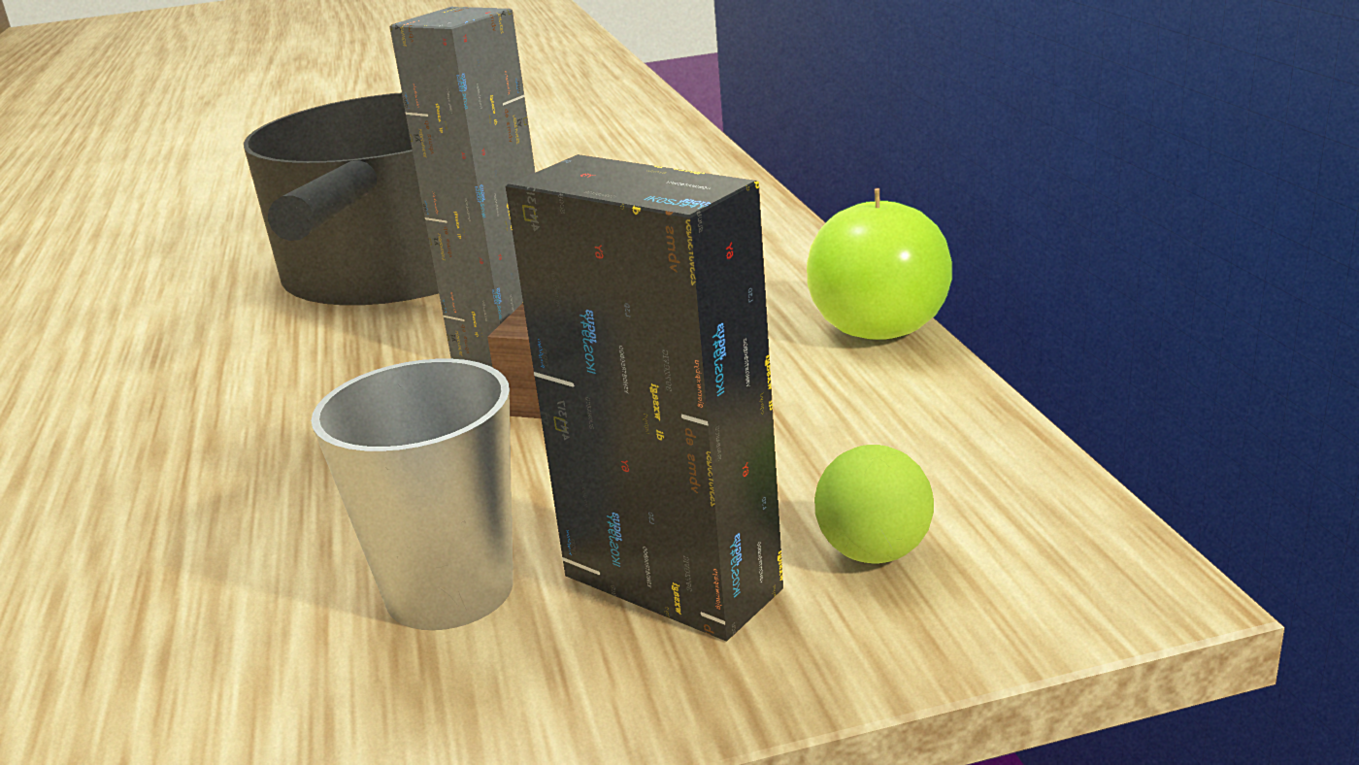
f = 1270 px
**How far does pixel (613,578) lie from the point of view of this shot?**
The depth is 0.500 m.

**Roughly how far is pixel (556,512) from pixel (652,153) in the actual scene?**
Roughly 0.601 m.

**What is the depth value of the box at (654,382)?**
The box at (654,382) sits about 0.439 m away.

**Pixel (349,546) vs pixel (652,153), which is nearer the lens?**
The closer one is pixel (349,546).

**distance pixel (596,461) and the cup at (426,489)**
About 0.064 m, straight-line.

